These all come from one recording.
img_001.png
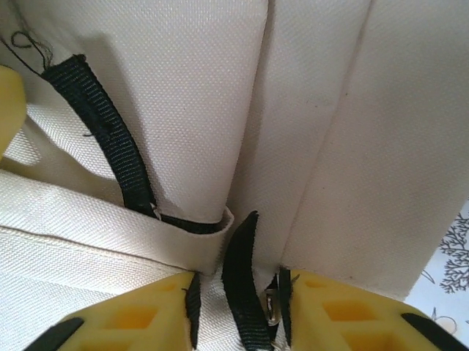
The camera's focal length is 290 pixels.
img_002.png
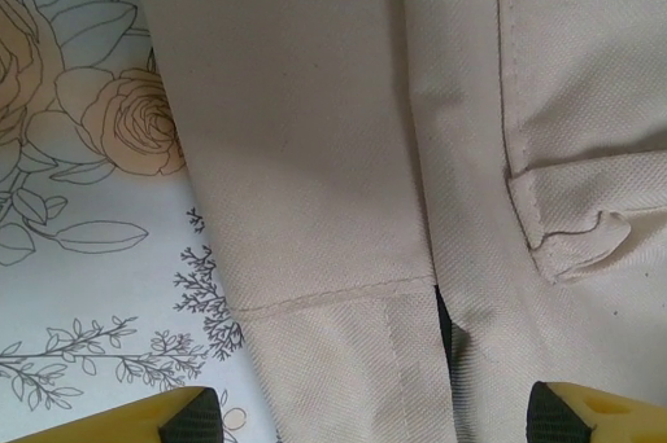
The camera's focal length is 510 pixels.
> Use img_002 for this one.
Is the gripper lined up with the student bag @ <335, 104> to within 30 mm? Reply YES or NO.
NO
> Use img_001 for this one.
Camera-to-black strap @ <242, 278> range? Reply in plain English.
Seen from the camera, the black strap @ <242, 278> lies at a depth of 93 mm.
